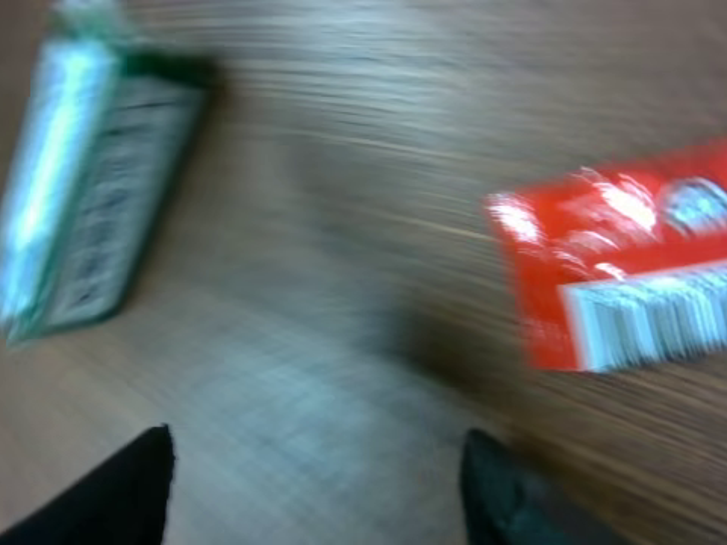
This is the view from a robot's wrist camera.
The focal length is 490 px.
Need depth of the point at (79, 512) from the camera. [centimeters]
5.8cm
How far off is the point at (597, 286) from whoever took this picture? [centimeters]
8.8cm
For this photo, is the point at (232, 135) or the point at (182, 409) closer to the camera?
The point at (232, 135)
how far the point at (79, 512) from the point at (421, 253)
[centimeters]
7.8cm
